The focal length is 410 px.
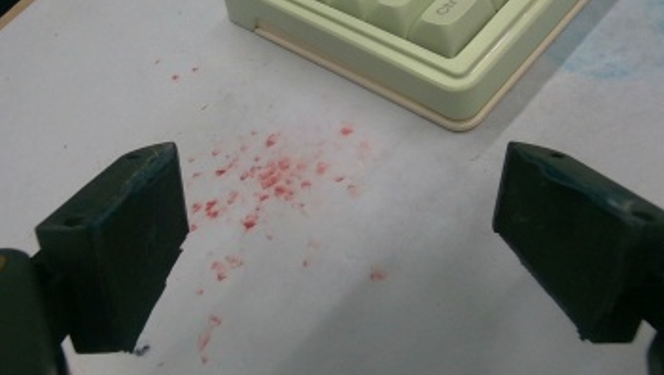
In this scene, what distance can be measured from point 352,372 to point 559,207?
6.9 cm

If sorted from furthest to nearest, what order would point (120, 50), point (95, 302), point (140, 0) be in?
point (140, 0) → point (120, 50) → point (95, 302)

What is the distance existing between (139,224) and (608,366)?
11.0 cm

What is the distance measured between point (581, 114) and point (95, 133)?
0.22 metres

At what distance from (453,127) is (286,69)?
84 mm

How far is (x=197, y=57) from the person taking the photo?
215mm

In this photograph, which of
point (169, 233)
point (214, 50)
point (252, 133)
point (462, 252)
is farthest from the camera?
point (214, 50)

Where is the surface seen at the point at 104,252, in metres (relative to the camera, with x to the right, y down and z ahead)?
(-0.038, 0.011, 0.068)

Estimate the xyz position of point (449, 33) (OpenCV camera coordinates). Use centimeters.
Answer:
(3.6, -4.7, 12.7)

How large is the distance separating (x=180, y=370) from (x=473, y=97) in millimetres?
128

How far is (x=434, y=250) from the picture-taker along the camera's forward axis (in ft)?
0.41

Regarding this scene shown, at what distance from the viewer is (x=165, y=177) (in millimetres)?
92

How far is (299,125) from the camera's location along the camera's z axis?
167 mm

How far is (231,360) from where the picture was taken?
127 mm

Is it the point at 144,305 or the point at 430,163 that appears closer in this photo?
the point at 144,305

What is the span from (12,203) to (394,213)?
201mm

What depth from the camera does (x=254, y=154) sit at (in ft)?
0.55

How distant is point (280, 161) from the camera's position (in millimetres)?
161

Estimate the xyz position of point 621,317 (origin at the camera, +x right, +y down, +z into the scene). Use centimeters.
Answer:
(5.2, 2.3, 7.4)

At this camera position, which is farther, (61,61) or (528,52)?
(61,61)

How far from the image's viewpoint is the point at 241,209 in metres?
0.16

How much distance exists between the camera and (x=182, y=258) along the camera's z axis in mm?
154

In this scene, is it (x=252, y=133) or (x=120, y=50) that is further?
(x=120, y=50)
